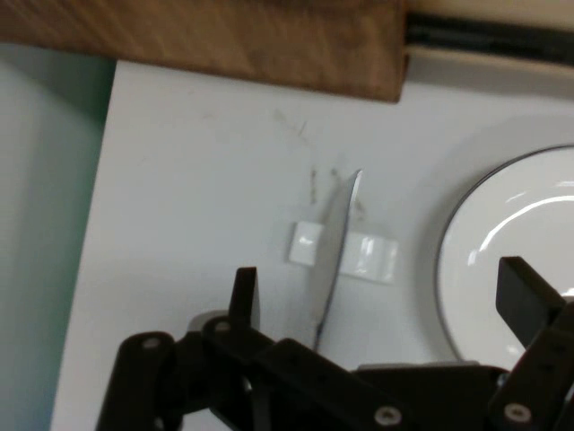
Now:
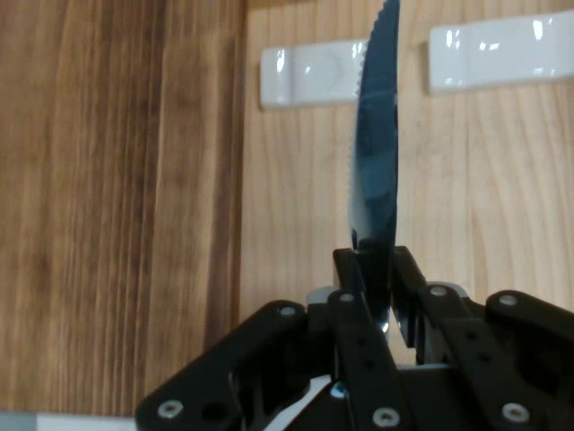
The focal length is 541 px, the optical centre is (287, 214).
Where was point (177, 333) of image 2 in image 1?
out of view
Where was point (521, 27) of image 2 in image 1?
out of view
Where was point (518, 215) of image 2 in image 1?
out of view
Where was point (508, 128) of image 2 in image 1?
out of view
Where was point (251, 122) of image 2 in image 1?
out of view
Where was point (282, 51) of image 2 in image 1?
out of view
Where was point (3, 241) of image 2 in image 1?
out of view
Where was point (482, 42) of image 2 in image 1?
out of view
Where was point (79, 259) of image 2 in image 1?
out of view
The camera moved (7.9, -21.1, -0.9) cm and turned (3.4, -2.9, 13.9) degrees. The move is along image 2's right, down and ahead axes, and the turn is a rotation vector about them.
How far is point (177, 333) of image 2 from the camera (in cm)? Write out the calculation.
Match in image 1: out of view, so can't triangulate
Depth by eye ≈ 30.1 cm
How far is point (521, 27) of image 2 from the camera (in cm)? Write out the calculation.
Match in image 1: out of view, so can't triangulate
Depth by eye ≈ 37.0 cm
